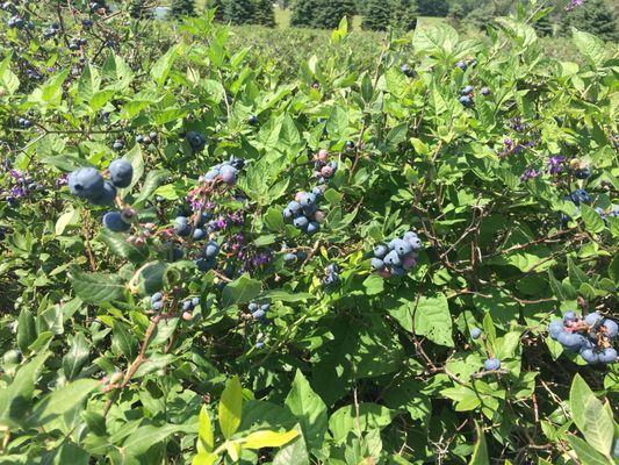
Question: I'd like to know the width of the blueberry at (86, 183).
Answer: 1.6 cm

Question: How wide do my fingers need to spread to hold the cluster of blueberries at (105, 191)?
(A) 1.3 cm
(B) 2.4 cm
(C) 4.3 cm
Answer: B

